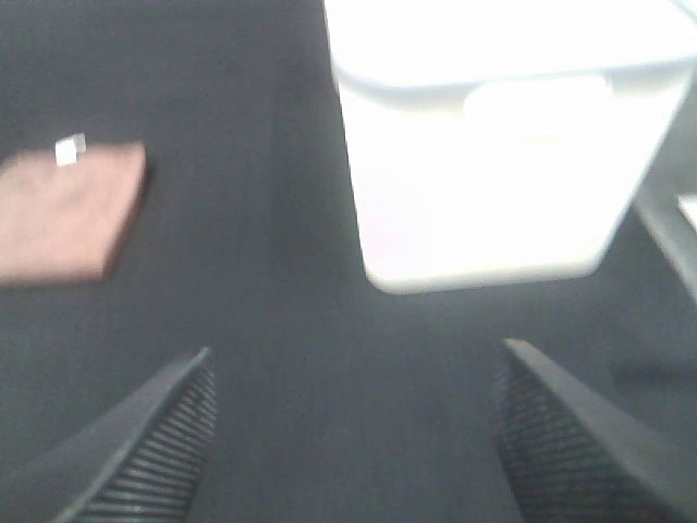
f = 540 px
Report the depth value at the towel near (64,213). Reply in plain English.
56.1cm.
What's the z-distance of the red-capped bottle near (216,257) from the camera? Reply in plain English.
I'd need a view that shows the red-capped bottle, and this one doesn't.
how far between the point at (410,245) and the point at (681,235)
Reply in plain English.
Straight line: 124.1cm.
